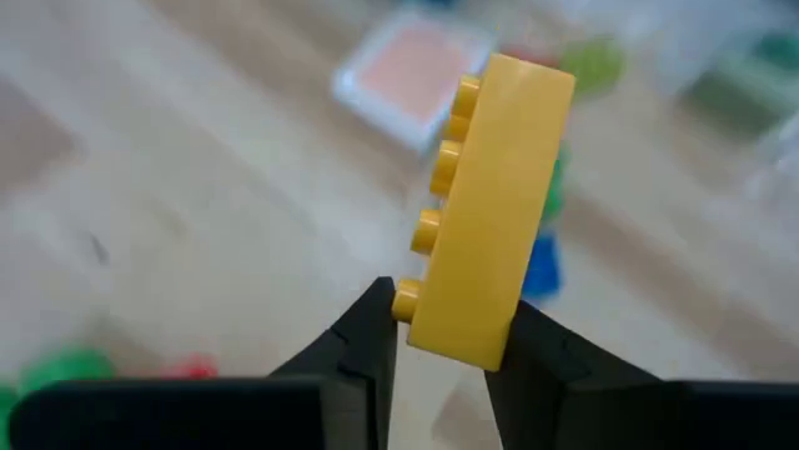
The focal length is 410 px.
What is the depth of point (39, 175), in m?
0.202
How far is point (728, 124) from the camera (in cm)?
30.7
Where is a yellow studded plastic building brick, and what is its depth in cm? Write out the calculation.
Location: (497, 154)
Endpoints: (441, 354), (523, 61)
Apparent span = √((523 - 441)² + (354 - 61)²) = 304 px
True span ≈ 6.5 cm
Distance from the camera = focal length · true span / apparent span = 410 · 6.5 / 304 = 8.8 cm
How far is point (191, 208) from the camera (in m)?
0.210
